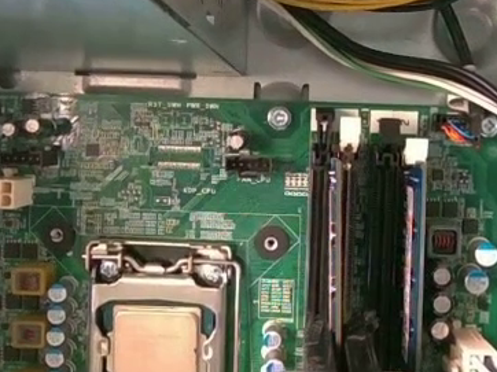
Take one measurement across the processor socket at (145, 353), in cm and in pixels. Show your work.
Actual size ~ 3.1 cm
Edge pixels: (109, 352), (201, 355)
Size in pixels = sqrt((201 - 109)**2 + (355 - 352)**2) = 92 px
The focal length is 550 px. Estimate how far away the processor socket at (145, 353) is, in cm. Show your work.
Distance from the camera = focal length * actual size / size in pixels = 550 * 3.1 / 92 = 18.5 cm
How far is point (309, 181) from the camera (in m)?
0.186
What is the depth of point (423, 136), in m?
0.188
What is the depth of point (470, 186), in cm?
18.9
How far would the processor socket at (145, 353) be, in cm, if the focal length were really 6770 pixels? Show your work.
Distance from the camera = focal length * actual size / size in pixels = 6770 * 3.1 / 92 = 228.1 cm
